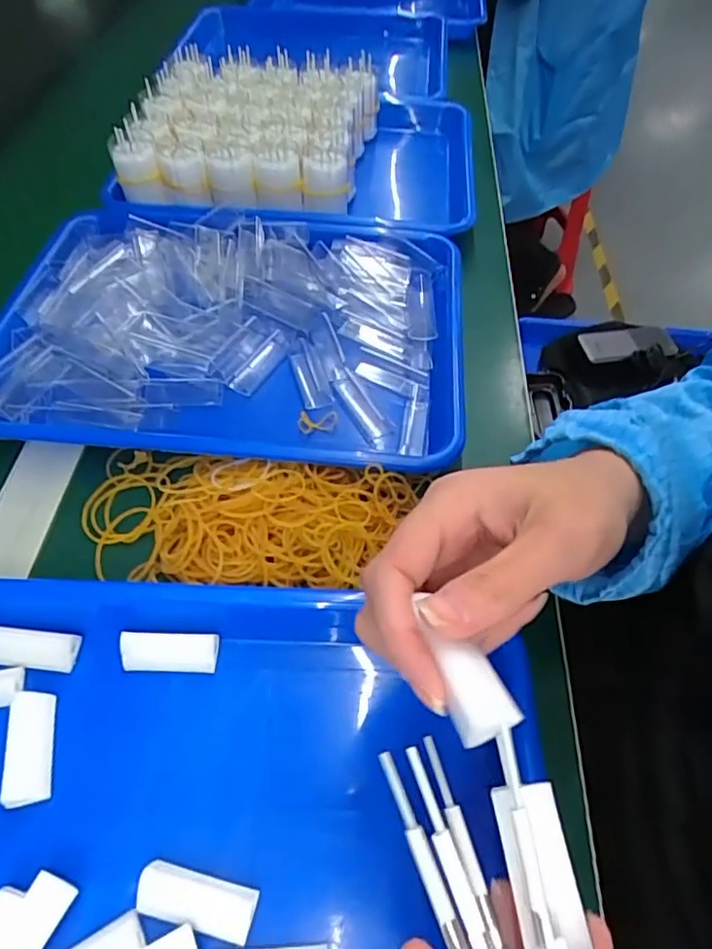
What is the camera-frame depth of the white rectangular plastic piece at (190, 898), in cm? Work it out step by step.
Opposite edges: (138, 884), (253, 920)
True size parallel to the image plane ≈ 4.8 cm
Apparent size = √((253 - 138)² + (920 - 884)²) = 121 px
Focal length ≈ 580 px
Distance = focal length · true size / apparent size = 580 · 4.8 / 121 = 23.0 cm
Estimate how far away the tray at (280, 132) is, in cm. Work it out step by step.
Opposite edges: (113, 132), (472, 162)
True size parallel to the image plane ≈ 34.6 cm
Apparent size = √((472 - 113)² + (162 - 132)²) = 360 px
Distance = focal length · true size / apparent size = 580 · 34.6 / 360 = 55.7 cm
